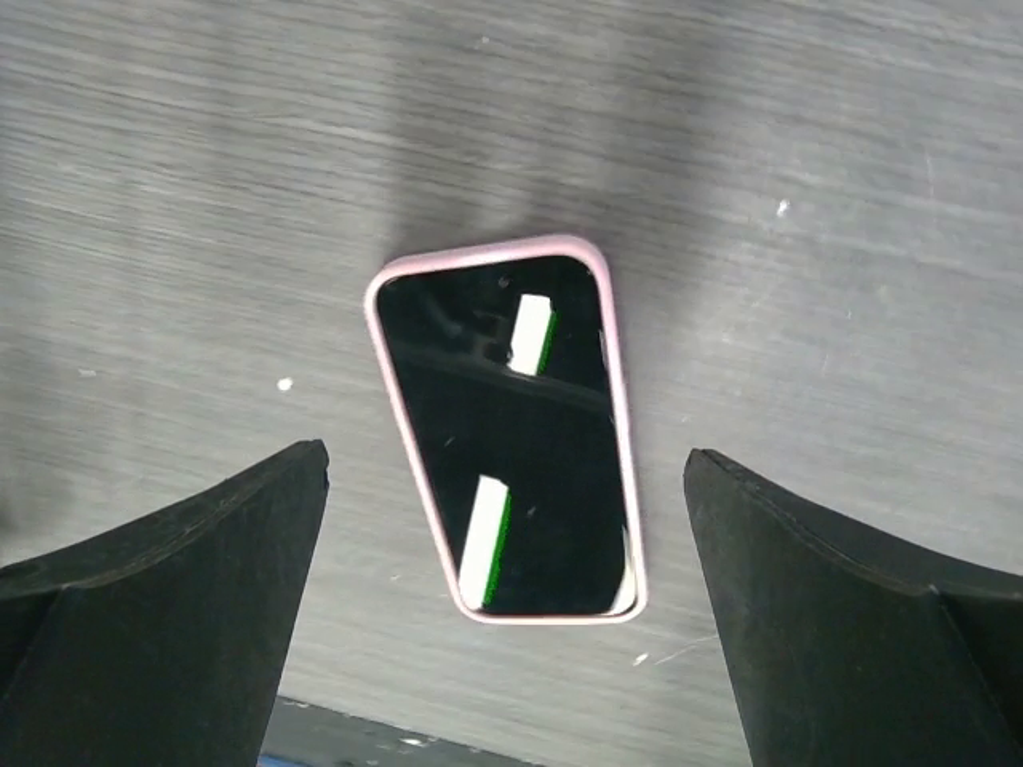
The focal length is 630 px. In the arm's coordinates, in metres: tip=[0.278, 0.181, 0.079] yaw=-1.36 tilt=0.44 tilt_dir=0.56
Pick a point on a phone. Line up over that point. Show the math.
Phone: pixel (496, 336)
Where the gripper would land: (532, 367)
Gap right in the image ~ -0.011 m
Gap up in the image ~ 0.011 m
Image right, in the arm's axes = (cos(yaw), sin(yaw)) = (cos(-1.36), sin(-1.36)) = (0.209, -0.978)
Image up, in the arm's axes = (-sin(yaw), cos(yaw)) = (0.978, 0.209)
Move = gap right * image right + gap up * image up = -0.011 * (0.209, -0.978) + 0.011 * (0.978, 0.209) = (0.008, 0.013) m
Goal = tip + move = (0.278, 0.181) + (0.008, 0.013) = (0.286, 0.194) m
Length of the move = sqrt(0.008**2 + 0.013**2) = 0.015 m
Lined up already (within 0.02 m)? 0.015 < 0.02, so yes
